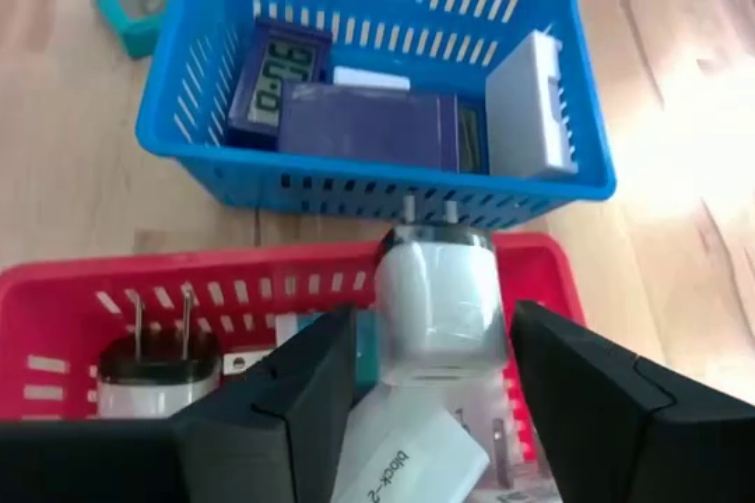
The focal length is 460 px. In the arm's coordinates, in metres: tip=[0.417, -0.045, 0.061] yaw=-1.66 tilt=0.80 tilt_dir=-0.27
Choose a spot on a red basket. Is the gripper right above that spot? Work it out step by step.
Red basket: pixel (39, 302)
Going straight down, the gripper lands at: (444, 325)
Error right in the image ~ -0.102 m
Error up in the image ~ 0.008 m
Image right, in the arm's axes = (cos(yaw), sin(yaw)) = (cos(-1.66), sin(-1.66)) = (-0.089, -0.996)
Image up, in the arm's axes = (-sin(yaw), cos(yaw)) = (0.996, -0.089)
Move = error right * image right + error up * image up = -0.102 * (-0.089, -0.996) + 0.008 * (0.996, -0.089) = (0.017, 0.101) m
Goal = tip + move = (0.417, -0.045) + (0.017, 0.101) = (0.434, 0.056) m
Distance to move = sqrt(0.017**2 + 0.101**2) = 0.102 m
Lined up (within 0.02 m)? 0.102 >= 0.02, so no
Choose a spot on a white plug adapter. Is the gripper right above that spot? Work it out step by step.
White plug adapter: pixel (436, 308)
Going straight down, the gripper lands at: (444, 325)
Error right in the image ~ -0.005 m
Error up in the image ~ 0.001 m
Image right, in the arm's axes = (cos(yaw), sin(yaw)) = (cos(-1.66), sin(-1.66)) = (-0.089, -0.996)
Image up, in the arm's axes = (-sin(yaw), cos(yaw)) = (0.996, -0.089)
Move = error right * image right + error up * image up = -0.005 * (-0.089, -0.996) + 0.001 * (0.996, -0.089) = (0.001, 0.005) m
Goal = tip + move = (0.417, -0.045) + (0.001, 0.005) = (0.418, -0.040) m
Distance to move = sqrt(0.001**2 + 0.005**2) = 0.005 m
Lined up (within 0.02 m)? 0.005 < 0.02, so yes
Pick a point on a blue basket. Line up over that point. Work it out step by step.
Blue basket: pixel (374, 182)
Going straight down, the gripper lands at: (444, 325)
Error right in the image ~ -0.016 m
Error up in the image ~ 0.052 m
Image right, in the arm's axes = (cos(yaw), sin(yaw)) = (cos(-1.66), sin(-1.66)) = (-0.089, -0.996)
Image up, in the arm's axes = (-sin(yaw), cos(yaw)) = (0.996, -0.089)
Move = error right * image right + error up * image up = -0.016 * (-0.089, -0.996) + 0.052 * (0.996, -0.089) = (0.053, 0.011) m
Goal = tip + move = (0.417, -0.045) + (0.053, 0.011) = (0.470, -0.034) m
Distance to move = sqrt(0.053**2 + 0.011**2) = 0.054 m
Lined up before moving (within 0.02 m)? 0.054 >= 0.02, so no
